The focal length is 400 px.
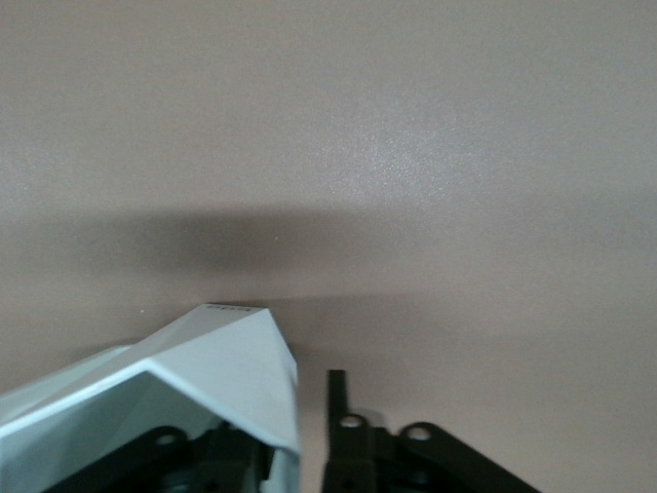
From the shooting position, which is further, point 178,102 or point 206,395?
point 178,102

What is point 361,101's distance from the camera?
17.8cm

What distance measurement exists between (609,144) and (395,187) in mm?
101

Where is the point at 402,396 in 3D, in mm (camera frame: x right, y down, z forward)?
(36, 74, 196)

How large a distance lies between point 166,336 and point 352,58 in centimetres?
13.8

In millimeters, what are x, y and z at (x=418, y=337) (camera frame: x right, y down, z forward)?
(42, 43, 193)

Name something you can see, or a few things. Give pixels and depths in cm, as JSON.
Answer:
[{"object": "cup", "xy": [205, 370], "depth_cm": 10.5}]

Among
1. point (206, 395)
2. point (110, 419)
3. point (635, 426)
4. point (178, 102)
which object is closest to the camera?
point (206, 395)

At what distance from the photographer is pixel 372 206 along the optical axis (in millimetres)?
184

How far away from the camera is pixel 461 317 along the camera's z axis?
0.192m

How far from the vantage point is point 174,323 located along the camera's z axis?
0.172 meters

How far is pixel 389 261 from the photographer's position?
0.616 ft

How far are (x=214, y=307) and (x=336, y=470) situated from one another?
4.30 inches

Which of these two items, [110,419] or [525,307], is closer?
[110,419]

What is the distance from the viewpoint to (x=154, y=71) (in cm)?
17.5

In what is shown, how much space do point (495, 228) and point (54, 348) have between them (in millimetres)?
219

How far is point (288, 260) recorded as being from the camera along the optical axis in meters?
0.187

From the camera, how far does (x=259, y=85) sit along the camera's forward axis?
17.6cm
